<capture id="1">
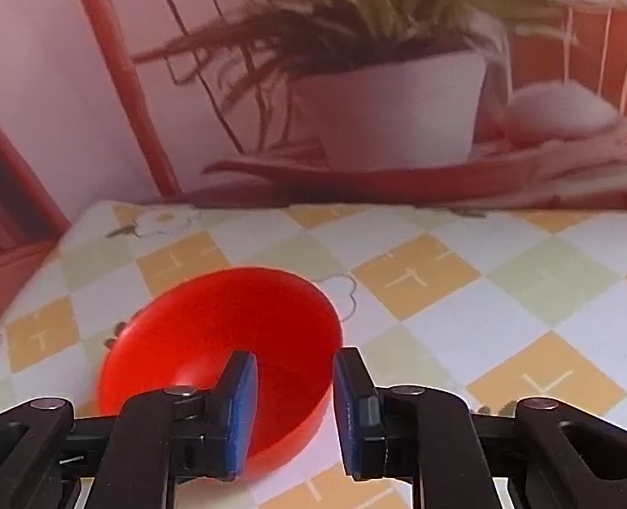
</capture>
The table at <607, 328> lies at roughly 11.5 in from the camera.
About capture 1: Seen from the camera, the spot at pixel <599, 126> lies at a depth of 16.7 in.
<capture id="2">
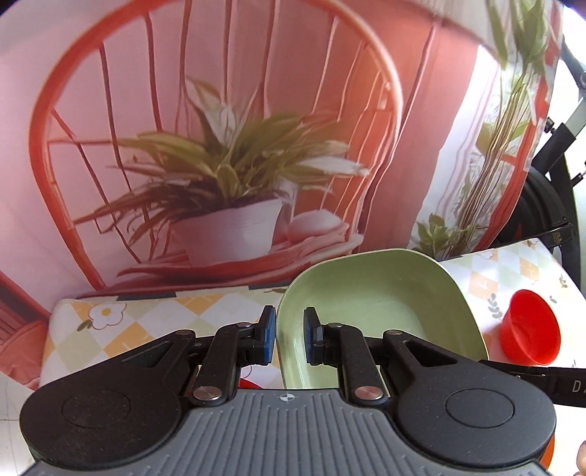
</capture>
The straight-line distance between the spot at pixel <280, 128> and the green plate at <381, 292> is 7.2 in.
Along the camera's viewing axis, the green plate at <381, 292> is 7.9 in out.
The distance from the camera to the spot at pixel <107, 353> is 9.9 in.
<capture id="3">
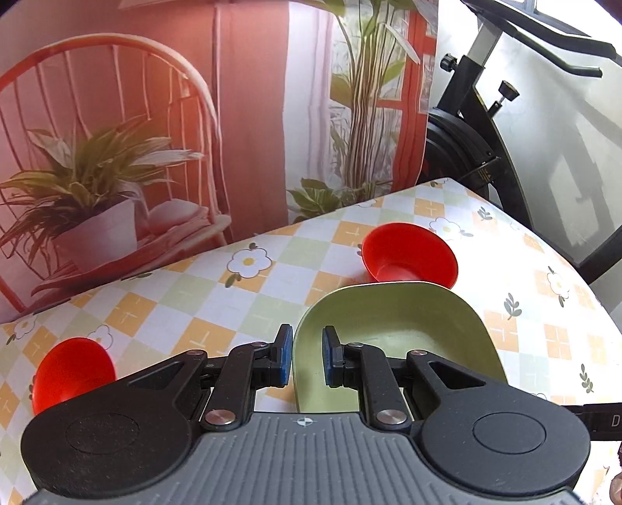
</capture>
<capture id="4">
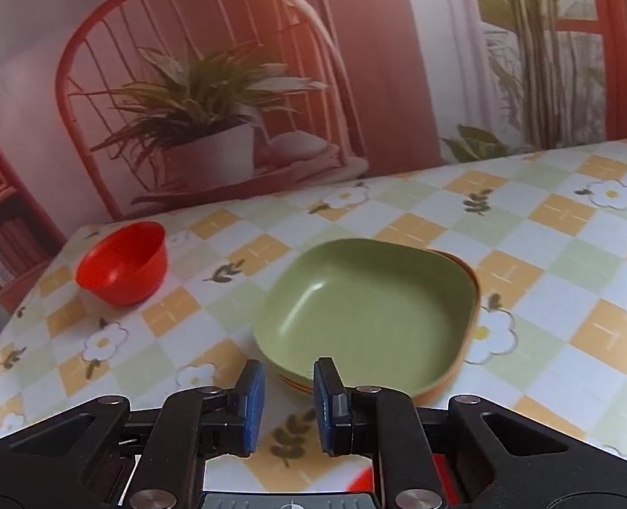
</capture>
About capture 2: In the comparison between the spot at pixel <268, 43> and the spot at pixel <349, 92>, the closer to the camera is the spot at pixel <268, 43>.
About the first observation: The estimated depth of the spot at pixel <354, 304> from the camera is 13.9 in.
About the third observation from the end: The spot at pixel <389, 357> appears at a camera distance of 3.3 in.
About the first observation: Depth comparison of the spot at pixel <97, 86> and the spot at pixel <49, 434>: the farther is the spot at pixel <97, 86>.
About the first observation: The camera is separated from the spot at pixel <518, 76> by 16.2 in.
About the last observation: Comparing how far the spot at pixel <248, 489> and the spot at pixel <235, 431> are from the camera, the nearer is the spot at pixel <235, 431>.
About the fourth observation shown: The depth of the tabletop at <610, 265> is 13.4 in.
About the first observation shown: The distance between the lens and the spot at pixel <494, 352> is 11.9 in.
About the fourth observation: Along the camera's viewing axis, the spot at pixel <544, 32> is 21.0 in out.
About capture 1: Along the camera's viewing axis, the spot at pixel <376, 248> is 15.2 in out.
